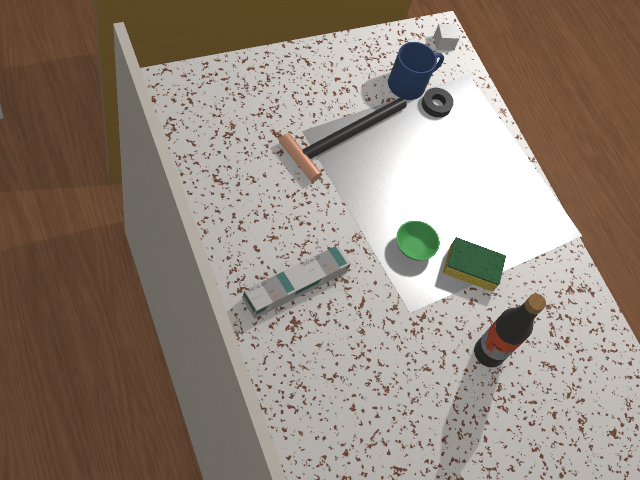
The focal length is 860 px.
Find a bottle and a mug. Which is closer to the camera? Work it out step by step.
Bottle: at (508, 332), depth ≈ 147.2 cm
Mug: at (415, 60), depth ≈ 186.8 cm
Comparison: 147.2 < 186.8
Answer: bottle
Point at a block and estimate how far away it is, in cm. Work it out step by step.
Position in the image: (446, 37)
Opposite edges: (447, 24), (447, 49)
Size in pixels = 49 - 24 = 25 px
Actual size ≈ 5.5 cm
Depth = focal length × actual size / size in pixels = 860 × 5.5 / 25 = 189.2 cm
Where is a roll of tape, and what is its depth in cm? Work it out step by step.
Position in the image: (441, 97)
Opposite edges: (424, 96), (450, 109)
Size in pixels = √((450 - 424)² + (109 - 96)²) = 29 px
Actual size ≈ 6.2 cm
Depth = focal length × actual size / size in pixels = 860 × 6.2 / 29 = 183.9 cm
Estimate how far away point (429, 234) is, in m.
1.691
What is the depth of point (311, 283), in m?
1.573
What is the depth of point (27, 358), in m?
2.170
